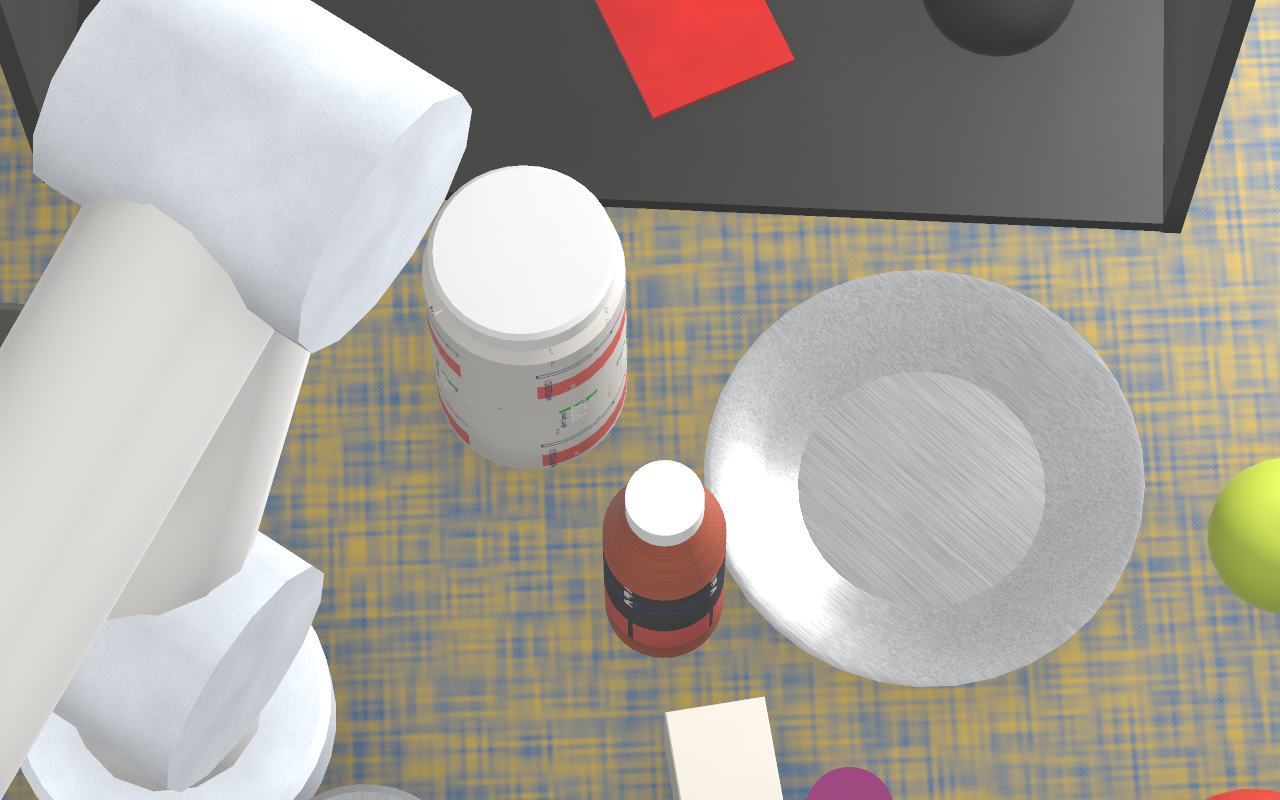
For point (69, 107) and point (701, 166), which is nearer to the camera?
point (69, 107)

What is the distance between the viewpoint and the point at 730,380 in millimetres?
1654

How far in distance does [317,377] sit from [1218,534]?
1.232 feet

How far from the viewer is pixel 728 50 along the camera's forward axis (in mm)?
1714

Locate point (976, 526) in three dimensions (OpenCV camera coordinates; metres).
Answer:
(0.137, 0.052, 1.649)

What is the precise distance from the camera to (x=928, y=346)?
167.1 centimetres

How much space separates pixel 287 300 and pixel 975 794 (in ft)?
1.525

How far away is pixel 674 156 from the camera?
1.701 m

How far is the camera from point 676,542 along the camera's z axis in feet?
4.999

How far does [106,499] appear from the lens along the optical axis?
4.216 feet

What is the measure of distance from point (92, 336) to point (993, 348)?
505 millimetres

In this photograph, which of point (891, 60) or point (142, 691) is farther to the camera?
point (891, 60)

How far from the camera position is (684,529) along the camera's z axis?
1515 mm

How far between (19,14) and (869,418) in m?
0.382

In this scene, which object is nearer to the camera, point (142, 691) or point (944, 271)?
point (142, 691)

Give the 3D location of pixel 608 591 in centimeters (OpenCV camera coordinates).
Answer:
(-1.2, 7.6, 159.9)

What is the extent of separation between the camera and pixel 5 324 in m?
1.597
